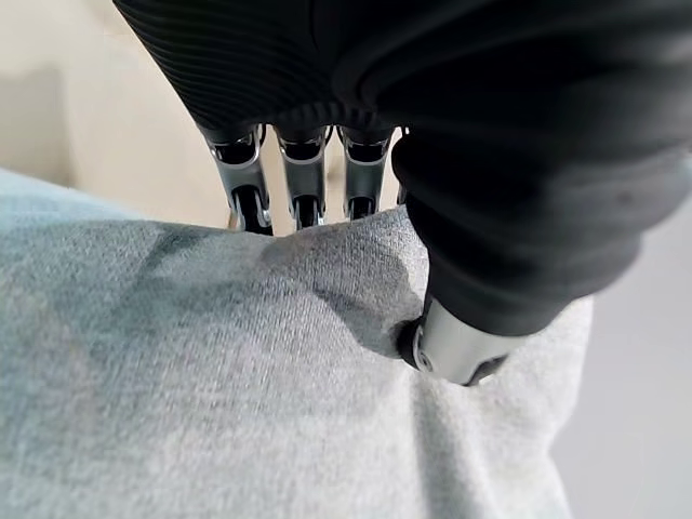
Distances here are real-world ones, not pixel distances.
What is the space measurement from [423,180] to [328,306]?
4.6cm

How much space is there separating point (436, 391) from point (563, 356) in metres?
0.057

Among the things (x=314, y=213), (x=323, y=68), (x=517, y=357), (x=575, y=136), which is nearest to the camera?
(x=575, y=136)

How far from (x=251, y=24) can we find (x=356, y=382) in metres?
0.084

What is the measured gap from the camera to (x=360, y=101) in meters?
0.063

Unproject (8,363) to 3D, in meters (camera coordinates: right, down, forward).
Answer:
(-0.093, 0.023, 0.090)

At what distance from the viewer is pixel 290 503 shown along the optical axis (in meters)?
0.083

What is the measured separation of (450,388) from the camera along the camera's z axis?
0.108 meters

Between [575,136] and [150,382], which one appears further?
[150,382]

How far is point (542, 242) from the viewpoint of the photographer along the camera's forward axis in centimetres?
5.4

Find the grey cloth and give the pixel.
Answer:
(217, 378)

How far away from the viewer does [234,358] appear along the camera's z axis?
0.084 m

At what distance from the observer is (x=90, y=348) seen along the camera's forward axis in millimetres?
92

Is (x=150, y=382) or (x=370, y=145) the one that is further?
(x=370, y=145)

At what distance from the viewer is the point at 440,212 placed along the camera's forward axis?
0.212ft

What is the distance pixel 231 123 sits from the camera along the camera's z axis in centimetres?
9.6

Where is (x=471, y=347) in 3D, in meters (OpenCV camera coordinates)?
(0.029, 0.017, 0.084)

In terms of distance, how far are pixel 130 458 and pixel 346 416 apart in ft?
0.175
